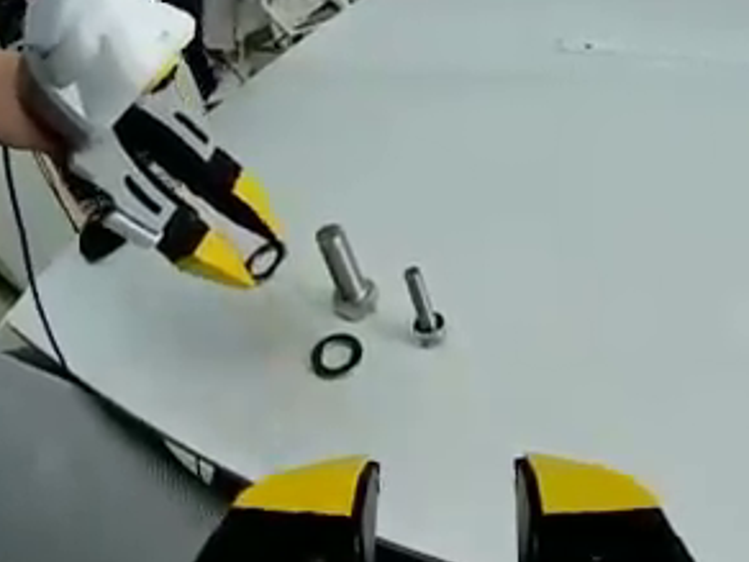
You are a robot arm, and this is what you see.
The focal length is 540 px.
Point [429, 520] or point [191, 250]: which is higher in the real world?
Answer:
Point [191, 250].
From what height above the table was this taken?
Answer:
27.3 centimetres.
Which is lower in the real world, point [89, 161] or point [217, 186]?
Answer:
Point [217, 186].
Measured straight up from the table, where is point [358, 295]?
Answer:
1.7 centimetres.
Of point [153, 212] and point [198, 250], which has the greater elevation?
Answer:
Point [153, 212].
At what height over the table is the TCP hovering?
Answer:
14.9 centimetres.
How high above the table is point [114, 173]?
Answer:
16.9 centimetres.
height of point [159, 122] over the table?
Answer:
17.0 centimetres.
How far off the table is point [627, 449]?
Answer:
0.0 centimetres.
